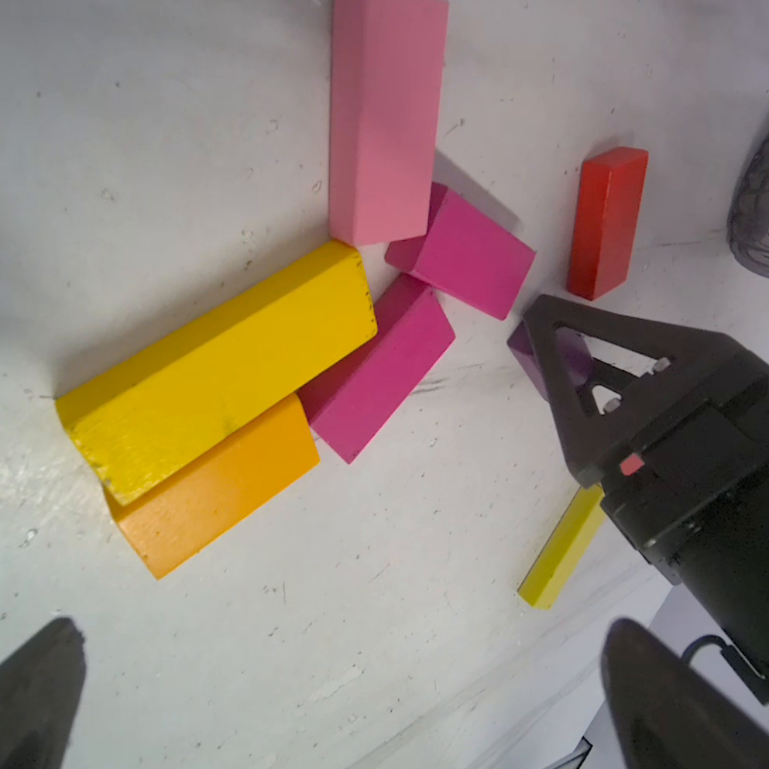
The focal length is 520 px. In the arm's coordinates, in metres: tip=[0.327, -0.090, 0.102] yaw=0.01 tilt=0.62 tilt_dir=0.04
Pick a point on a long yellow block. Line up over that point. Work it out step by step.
Long yellow block: at (215, 369)
Where the gripper would land: (203, 451)
Gap right in the image ≈ 0.006 m
Gap up in the image ≈ 0.023 m
Image right, in the arm's axes = (cos(yaw), sin(yaw)) = (cos(0.01), sin(0.01)) = (1.000, 0.010)
Image up, in the arm's axes = (-sin(yaw), cos(yaw)) = (-0.010, 1.000)
Move = gap right × image right + gap up × image up = 0.006 × (1.000, 0.010) + 0.023 × (-0.010, 1.000) = (0.006, 0.023) m
Goal = tip + move = (0.327, -0.090) + (0.006, 0.023) = (0.333, -0.067) m
Length of the move = √(0.006² + 0.023²) = 0.024 m
Already lined up (within 0.02 m)? 0.024 ≥ 0.02, so no
